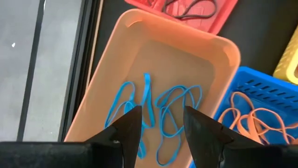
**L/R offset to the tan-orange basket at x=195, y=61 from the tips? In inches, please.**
1.9 inches to the right

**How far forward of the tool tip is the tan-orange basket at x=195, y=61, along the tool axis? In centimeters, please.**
around 10.2 centimeters

